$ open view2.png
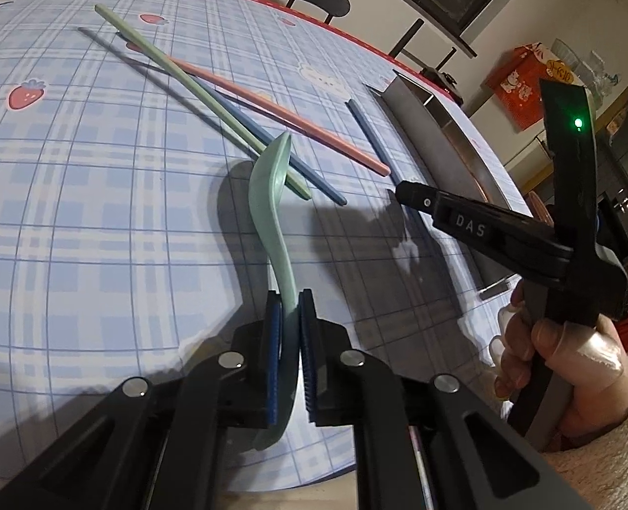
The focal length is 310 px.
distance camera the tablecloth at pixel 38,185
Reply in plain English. The distance between the lens and the tablecloth at pixel 38,185 is 0.090 m.
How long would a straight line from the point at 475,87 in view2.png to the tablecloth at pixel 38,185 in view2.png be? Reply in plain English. Measured point to point, the point at 475,87 in view2.png and the tablecloth at pixel 38,185 in view2.png are 2.303 m apart.
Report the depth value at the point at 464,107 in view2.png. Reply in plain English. Seen from the camera, the point at 464,107 in view2.png lies at a depth of 1.826 m.
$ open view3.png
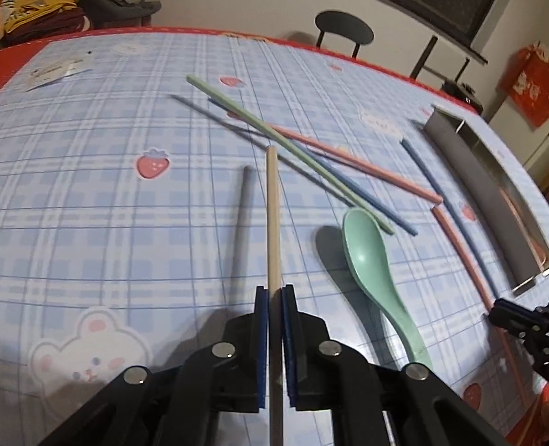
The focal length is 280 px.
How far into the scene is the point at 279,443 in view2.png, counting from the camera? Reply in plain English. The point at 279,443 in view2.png appears at a camera distance of 0.105 m.
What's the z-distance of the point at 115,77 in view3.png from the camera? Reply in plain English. The point at 115,77 in view3.png sits 0.245 m from the camera.
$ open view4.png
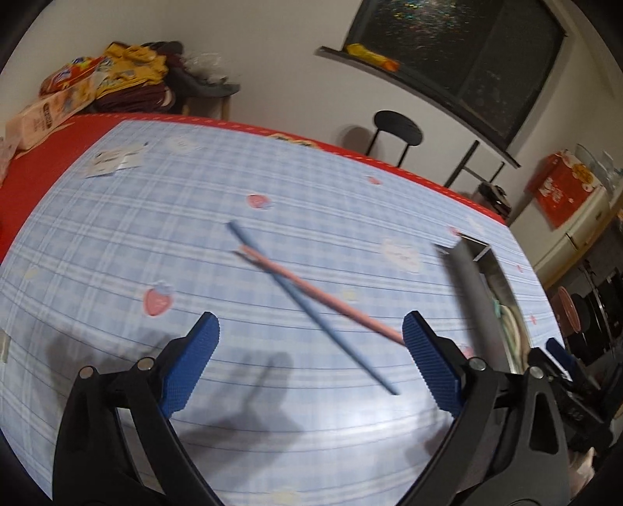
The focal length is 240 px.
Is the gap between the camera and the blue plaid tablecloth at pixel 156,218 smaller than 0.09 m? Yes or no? no
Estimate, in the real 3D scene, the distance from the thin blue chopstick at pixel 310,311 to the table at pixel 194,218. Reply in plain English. The estimated distance from the table at pixel 194,218 to the thin blue chopstick at pixel 310,311 is 0.148 m.
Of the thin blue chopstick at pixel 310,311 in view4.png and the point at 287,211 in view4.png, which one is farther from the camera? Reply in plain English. Between the point at 287,211 in view4.png and the thin blue chopstick at pixel 310,311 in view4.png, the more distant from the lens is the point at 287,211 in view4.png.
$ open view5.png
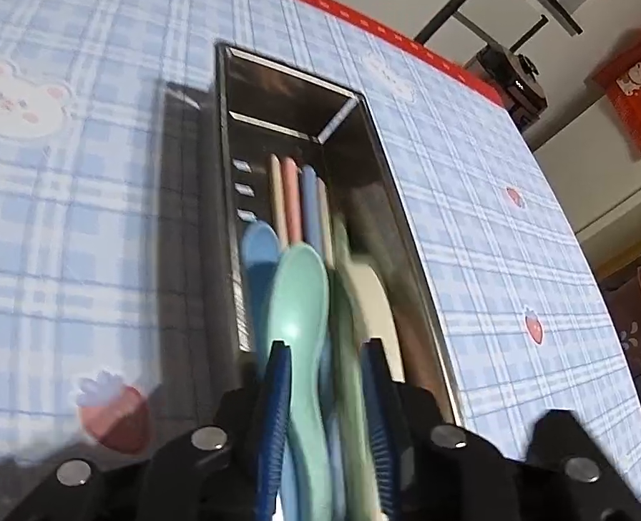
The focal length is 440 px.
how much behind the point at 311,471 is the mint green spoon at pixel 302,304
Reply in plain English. With the point at 311,471 set to zero depth, the mint green spoon at pixel 302,304 sits at 0.033 m.
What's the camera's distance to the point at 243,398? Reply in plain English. The point at 243,398 appears at a camera distance of 0.097 m.
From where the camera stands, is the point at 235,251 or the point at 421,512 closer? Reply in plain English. Looking at the point at 235,251 and the point at 421,512, what sits nearer the lens is the point at 421,512.
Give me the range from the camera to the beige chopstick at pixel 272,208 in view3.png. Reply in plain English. The distance between the lens and the beige chopstick at pixel 272,208 in view3.png is 0.148 m.
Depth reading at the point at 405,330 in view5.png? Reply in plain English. Measured from the camera, the point at 405,330 in view5.png is 0.191 m away.
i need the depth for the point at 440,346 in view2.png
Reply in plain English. The distance from the camera to the point at 440,346 in view2.png is 0.184 m.
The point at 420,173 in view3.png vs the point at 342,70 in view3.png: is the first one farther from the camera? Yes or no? no
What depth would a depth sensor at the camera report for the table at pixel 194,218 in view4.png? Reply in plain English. The distance from the camera to the table at pixel 194,218 in view4.png is 0.226 m.
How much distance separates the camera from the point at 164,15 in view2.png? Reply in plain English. From the lens, the point at 164,15 in view2.png is about 0.202 m away.
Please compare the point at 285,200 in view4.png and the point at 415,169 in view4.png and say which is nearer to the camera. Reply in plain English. Out of the point at 285,200 in view4.png and the point at 415,169 in view4.png, closest to the camera is the point at 285,200 in view4.png.
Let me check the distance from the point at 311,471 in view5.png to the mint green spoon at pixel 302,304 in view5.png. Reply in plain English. The mint green spoon at pixel 302,304 in view5.png lies at a distance from the point at 311,471 in view5.png of about 0.063 m.
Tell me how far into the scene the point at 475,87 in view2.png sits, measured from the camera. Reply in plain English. The range from the camera to the point at 475,87 in view2.png is 1.669 m.
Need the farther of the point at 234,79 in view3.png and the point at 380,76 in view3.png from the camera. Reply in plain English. Between the point at 380,76 in view3.png and the point at 234,79 in view3.png, the one that lies farther from the camera is the point at 380,76 in view3.png.
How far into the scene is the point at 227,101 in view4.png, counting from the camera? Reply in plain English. The image puts the point at 227,101 in view4.png at a depth of 0.848 m.
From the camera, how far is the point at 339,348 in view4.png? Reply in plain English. The distance from the camera to the point at 339,348 in view4.png is 0.189 m.
